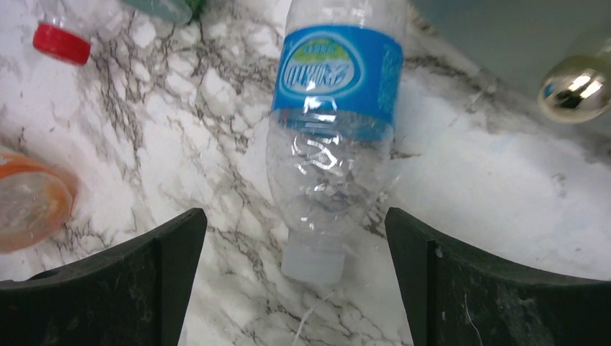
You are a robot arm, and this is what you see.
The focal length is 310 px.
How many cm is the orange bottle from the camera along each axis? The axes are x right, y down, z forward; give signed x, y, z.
-19.3, 1.1, 22.0
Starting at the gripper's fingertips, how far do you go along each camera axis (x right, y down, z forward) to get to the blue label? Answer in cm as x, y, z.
2.1, -6.8, -1.5
